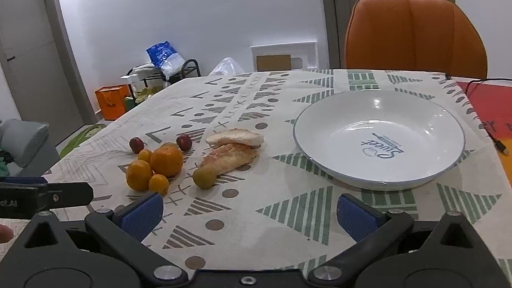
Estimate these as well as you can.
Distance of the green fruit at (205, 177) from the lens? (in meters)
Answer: 0.304
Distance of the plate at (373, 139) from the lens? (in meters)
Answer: 0.323
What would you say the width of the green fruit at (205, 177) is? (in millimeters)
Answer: 26
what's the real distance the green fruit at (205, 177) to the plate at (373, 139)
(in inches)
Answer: 8.4
